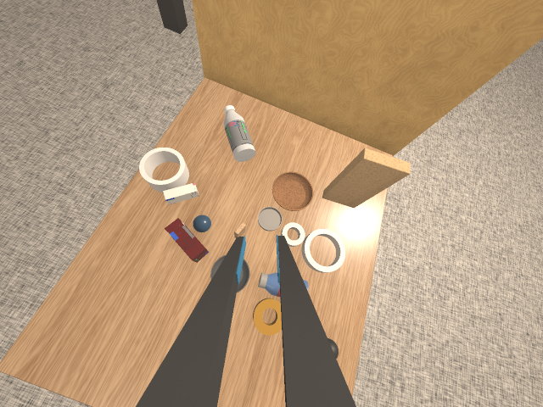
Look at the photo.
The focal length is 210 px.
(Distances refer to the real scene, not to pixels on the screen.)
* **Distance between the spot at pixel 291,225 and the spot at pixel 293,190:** 10.4 centimetres
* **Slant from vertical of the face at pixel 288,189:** 90 degrees
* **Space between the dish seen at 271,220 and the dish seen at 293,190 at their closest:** 1.1 centimetres
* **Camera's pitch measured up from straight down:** 22 degrees
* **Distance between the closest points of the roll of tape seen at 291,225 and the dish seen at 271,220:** 0.9 centimetres
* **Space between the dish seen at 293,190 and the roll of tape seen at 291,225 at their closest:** 3.0 centimetres
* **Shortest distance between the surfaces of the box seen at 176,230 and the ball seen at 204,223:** 0.9 centimetres
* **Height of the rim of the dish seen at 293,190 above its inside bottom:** 1.9 centimetres
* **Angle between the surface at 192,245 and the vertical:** 90 degrees
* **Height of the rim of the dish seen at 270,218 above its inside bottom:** 1.1 centimetres
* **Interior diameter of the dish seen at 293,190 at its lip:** 10.2 centimetres
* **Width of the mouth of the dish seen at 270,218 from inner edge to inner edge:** 5.7 centimetres
